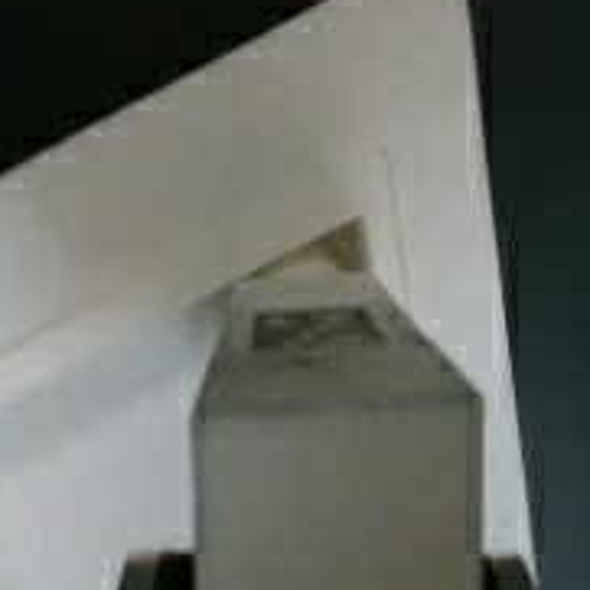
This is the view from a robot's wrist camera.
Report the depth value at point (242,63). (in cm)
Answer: 10.7
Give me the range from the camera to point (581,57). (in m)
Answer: 0.137
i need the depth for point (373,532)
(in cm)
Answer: 6.1
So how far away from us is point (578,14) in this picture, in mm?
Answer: 135
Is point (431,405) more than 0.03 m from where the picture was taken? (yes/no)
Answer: Yes
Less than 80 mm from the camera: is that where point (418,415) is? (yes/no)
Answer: Yes
